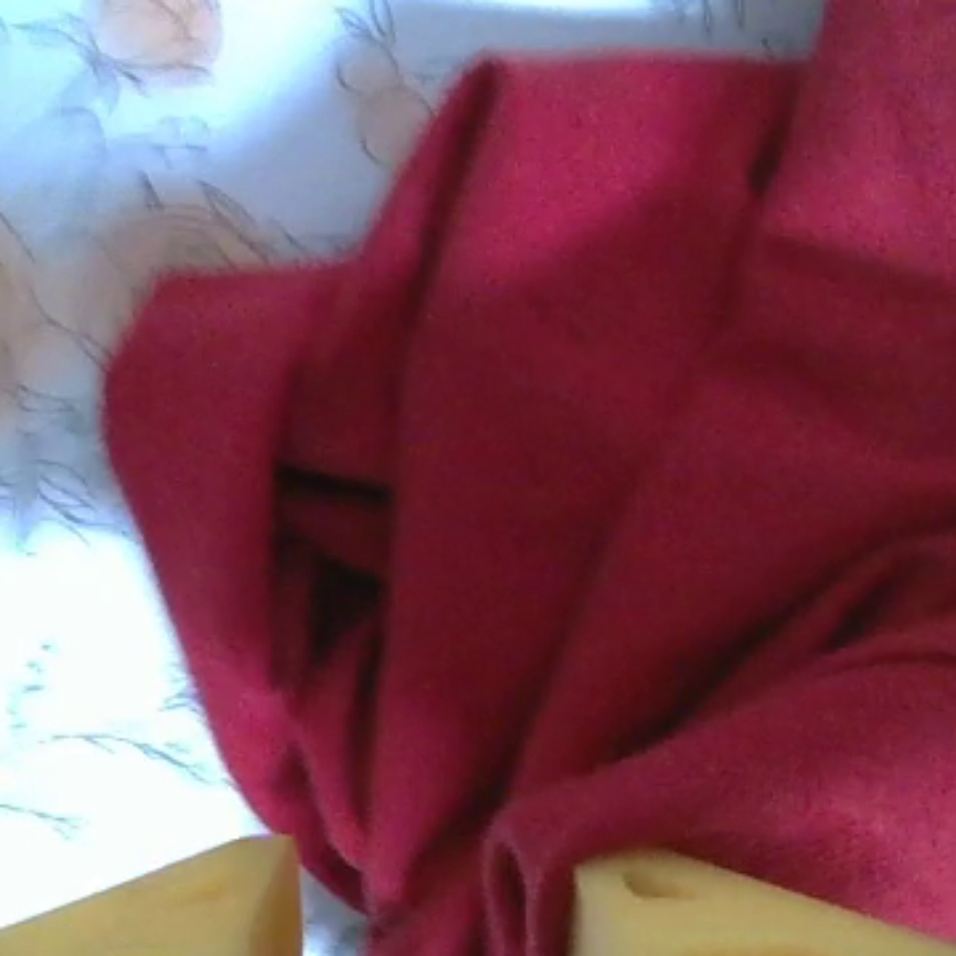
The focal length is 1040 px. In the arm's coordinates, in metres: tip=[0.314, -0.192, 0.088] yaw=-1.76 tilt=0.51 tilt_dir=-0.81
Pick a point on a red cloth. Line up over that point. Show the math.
Red cloth: pixel (736, 484)
Where the gripper would land: (333, 766)
Error right in the image ~ 0.044 m
Error up in the image ~ 0.035 m
Image right, in the arm's axes = (cos(yaw), sin(yaw)) = (cos(-1.76), sin(-1.76)) = (-0.188, -0.982)
Image up, in the arm's axes = (-sin(yaw), cos(yaw)) = (0.982, -0.188)
Move = error right * image right + error up * image up = 0.044 * (-0.188, -0.982) + 0.035 * (0.982, -0.188) = (0.026, -0.050) m
Target = tip + move = (0.314, -0.192) + (0.026, -0.050) = (0.340, -0.242) m
Length of the move = sqrt(0.026**2 + (-0.050)**2) = 0.056 m
Lined up before moving (within 0.02 m)? 0.056 >= 0.02, so no
